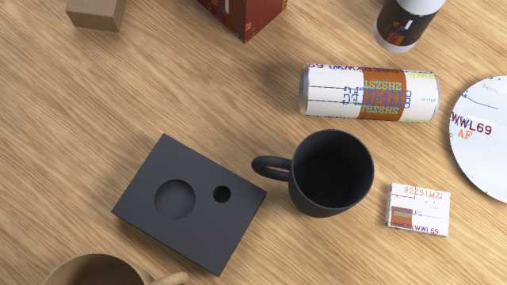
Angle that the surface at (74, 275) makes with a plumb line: 2 deg
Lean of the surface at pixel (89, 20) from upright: 0 deg
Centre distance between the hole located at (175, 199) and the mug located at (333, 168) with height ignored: 0.14 m
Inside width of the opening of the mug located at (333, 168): 0.07 m
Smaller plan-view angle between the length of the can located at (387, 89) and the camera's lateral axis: 3 deg
